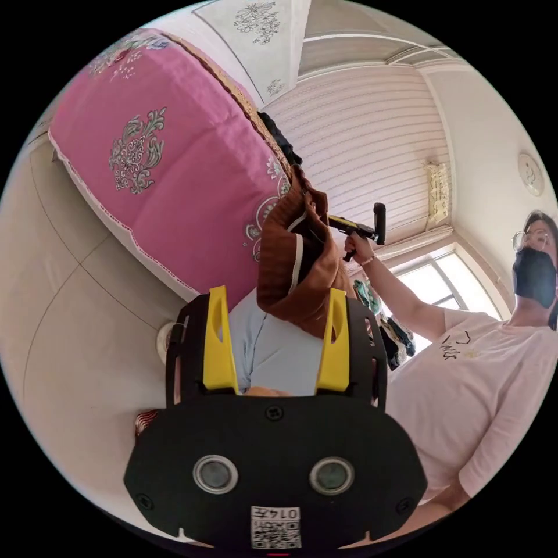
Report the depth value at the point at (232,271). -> Roughly 0.307 m.
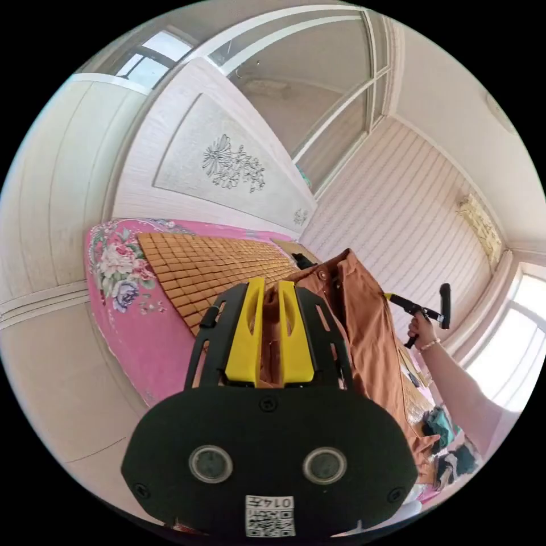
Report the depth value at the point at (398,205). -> Roughly 1.479 m.
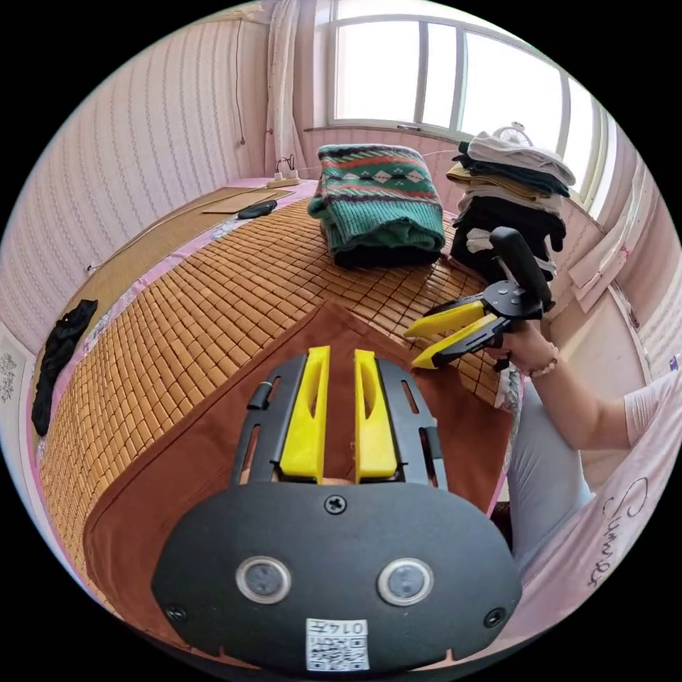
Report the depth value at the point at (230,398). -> Roughly 0.251 m.
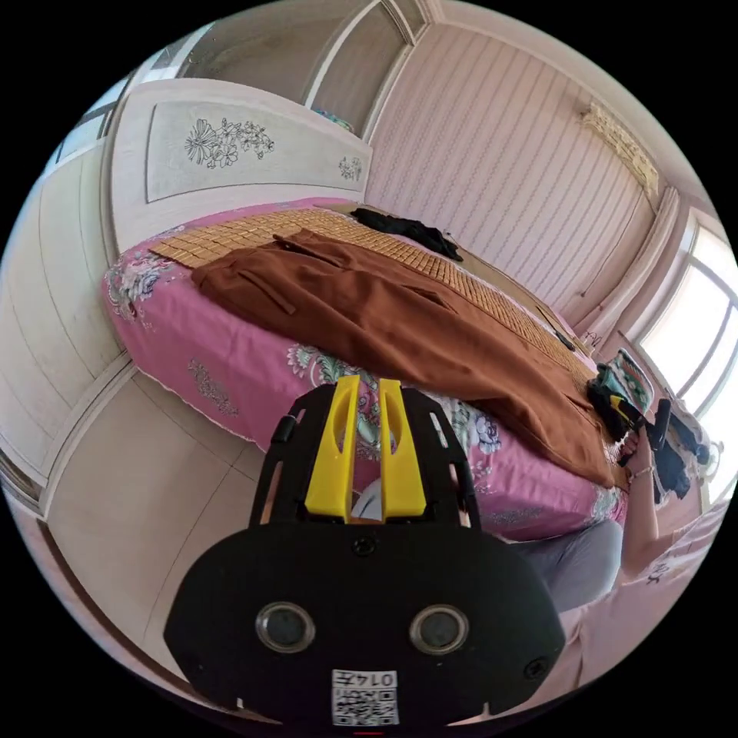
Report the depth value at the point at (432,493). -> Roughly 0.064 m.
